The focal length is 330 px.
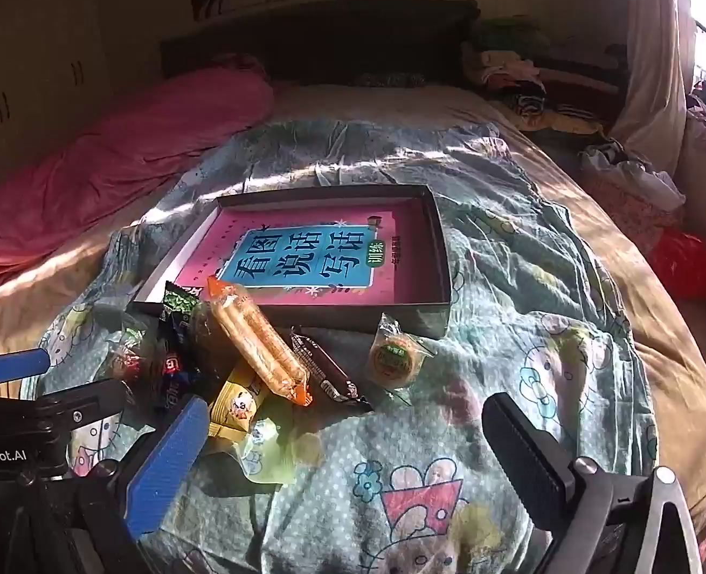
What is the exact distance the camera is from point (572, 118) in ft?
3.969

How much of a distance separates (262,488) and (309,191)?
0.361 m

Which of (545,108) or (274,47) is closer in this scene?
(545,108)

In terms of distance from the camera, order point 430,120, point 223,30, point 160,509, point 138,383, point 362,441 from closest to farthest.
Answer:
point 160,509 → point 362,441 → point 138,383 → point 430,120 → point 223,30

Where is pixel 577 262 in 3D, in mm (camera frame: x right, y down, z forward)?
(246, -29, 303)

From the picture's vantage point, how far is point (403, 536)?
0.515 feet

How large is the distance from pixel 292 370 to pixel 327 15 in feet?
7.113

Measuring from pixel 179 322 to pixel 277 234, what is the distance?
185mm

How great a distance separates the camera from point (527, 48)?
1.197m

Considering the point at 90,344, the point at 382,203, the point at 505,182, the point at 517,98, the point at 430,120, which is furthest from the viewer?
the point at 517,98

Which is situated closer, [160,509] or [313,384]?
[160,509]

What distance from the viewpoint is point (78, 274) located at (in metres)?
0.390

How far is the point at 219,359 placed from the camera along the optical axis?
0.216 meters

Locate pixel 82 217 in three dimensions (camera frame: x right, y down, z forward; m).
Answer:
(-0.566, -0.154, 0.512)

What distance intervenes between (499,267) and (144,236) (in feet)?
1.492

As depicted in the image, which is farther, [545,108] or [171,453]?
[545,108]

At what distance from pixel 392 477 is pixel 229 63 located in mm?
1565

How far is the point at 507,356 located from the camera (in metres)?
0.240

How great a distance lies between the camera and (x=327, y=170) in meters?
0.554

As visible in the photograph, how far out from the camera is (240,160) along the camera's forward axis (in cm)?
65.8

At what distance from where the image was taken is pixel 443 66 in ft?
5.227

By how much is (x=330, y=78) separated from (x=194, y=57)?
1.017 meters

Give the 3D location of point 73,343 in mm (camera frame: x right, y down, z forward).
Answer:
(-324, 61, 278)
